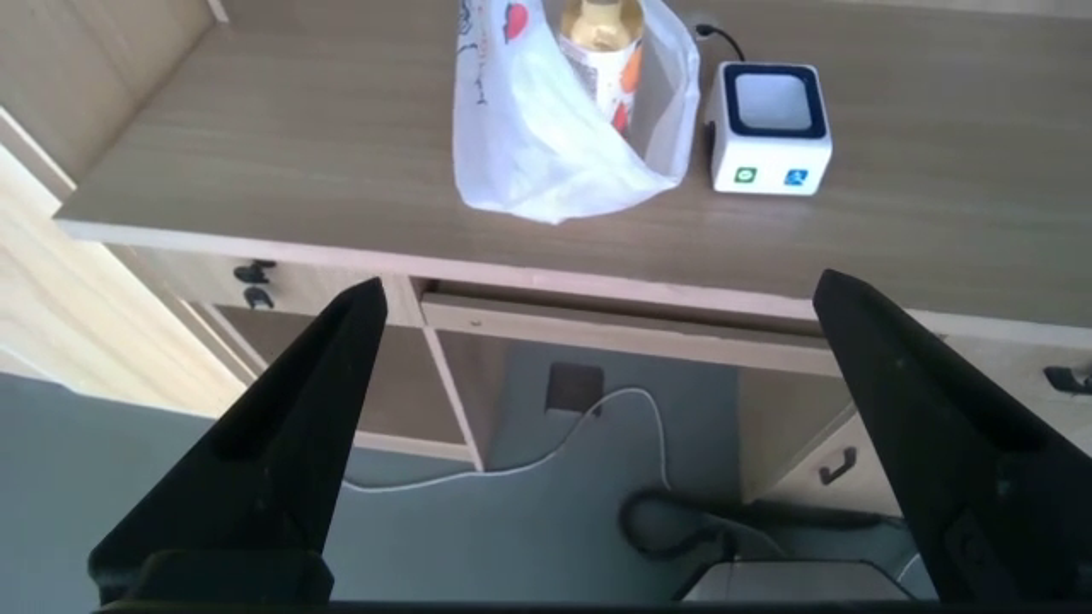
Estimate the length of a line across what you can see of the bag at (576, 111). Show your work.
True size ≈ 20.8 cm
Edge pixels: (454, 111), (695, 111)
Apparent size = 695 - 454 = 241 px
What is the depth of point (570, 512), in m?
1.068
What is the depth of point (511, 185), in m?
0.442
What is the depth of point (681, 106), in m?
0.472
